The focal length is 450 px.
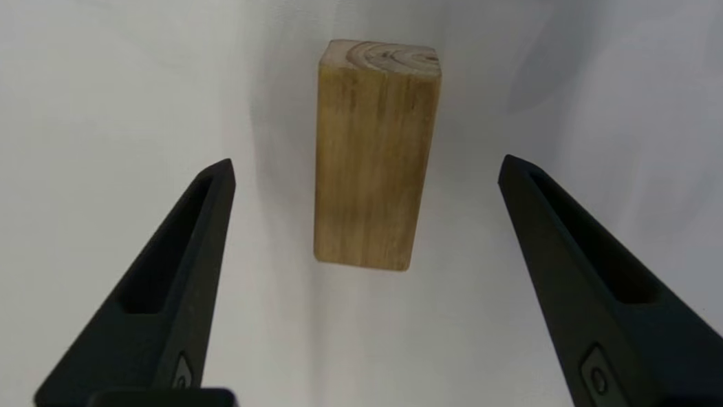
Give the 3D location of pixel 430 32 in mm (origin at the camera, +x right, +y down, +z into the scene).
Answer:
(19, -47, 121)

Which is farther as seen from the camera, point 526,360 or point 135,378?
point 526,360

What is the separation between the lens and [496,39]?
4.77 inches

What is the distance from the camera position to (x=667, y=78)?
0.124m

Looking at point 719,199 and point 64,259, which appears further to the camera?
point 64,259

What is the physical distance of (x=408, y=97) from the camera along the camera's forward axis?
10.3 centimetres

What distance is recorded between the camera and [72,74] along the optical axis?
0.133 m

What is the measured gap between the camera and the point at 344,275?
0.171m

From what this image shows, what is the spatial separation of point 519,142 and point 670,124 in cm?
4.2

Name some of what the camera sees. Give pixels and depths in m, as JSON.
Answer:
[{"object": "arched building block", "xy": [375, 151], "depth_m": 0.110}]

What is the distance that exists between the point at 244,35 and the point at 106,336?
0.089 m

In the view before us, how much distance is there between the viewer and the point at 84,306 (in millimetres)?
192

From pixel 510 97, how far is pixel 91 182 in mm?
145

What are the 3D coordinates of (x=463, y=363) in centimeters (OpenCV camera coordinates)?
(4.4, 6.9, 19.4)

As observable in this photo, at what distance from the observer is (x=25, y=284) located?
18.6 cm

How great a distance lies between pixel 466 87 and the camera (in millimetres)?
129

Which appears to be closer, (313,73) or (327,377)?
(313,73)
